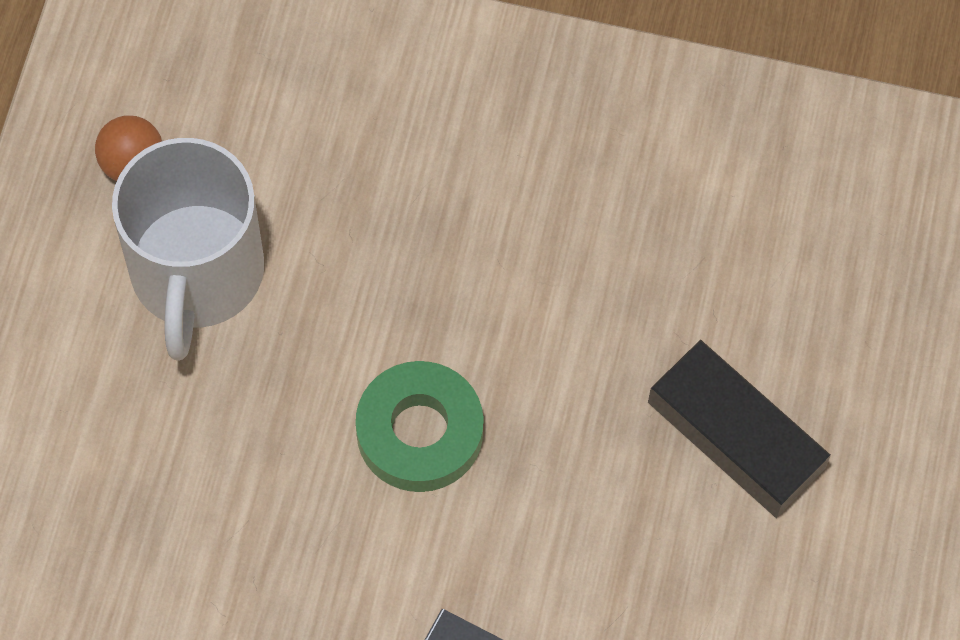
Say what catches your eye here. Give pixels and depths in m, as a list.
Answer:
- mug (185, 224): 1.583 m

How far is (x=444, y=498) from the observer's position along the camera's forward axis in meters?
1.525

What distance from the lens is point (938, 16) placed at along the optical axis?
8.678ft

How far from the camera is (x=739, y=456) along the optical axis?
1.509 metres

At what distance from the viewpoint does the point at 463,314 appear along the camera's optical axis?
5.143 ft

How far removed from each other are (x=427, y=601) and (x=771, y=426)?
0.707ft

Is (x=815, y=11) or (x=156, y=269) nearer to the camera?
(x=156, y=269)

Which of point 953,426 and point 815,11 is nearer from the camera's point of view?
point 953,426

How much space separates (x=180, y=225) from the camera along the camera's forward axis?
1.582m

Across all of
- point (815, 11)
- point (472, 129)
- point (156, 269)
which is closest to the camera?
point (156, 269)

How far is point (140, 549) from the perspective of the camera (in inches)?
59.51

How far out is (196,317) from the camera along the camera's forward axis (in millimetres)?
1548

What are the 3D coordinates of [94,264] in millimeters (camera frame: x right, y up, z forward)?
(-224, 32, 1577)

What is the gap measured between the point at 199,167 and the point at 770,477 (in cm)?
36.6

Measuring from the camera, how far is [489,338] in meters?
1.562

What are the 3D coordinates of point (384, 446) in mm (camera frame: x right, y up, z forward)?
(-53, -71, 1516)

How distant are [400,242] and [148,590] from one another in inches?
9.94

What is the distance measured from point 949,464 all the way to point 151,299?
0.463 metres
